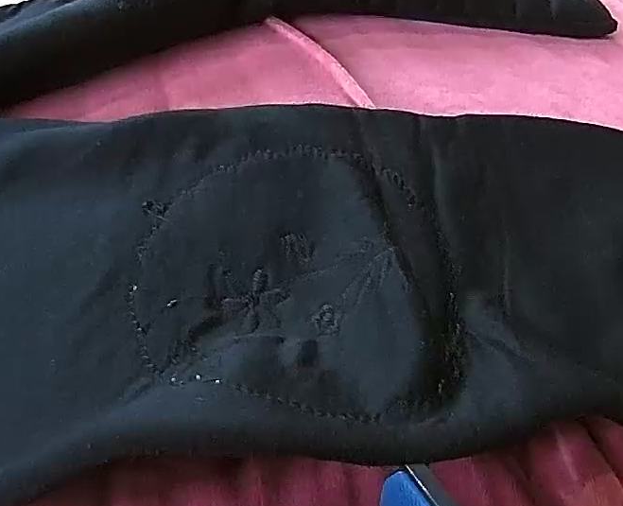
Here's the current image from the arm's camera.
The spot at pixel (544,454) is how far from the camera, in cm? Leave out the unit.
19.9
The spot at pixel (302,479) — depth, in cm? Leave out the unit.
19.2
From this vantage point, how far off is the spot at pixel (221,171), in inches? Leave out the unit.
10.3
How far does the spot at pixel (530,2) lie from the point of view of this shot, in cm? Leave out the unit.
41.1
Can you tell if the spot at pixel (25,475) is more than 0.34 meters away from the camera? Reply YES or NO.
NO
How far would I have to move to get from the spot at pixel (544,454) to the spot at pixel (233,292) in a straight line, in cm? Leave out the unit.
13.7
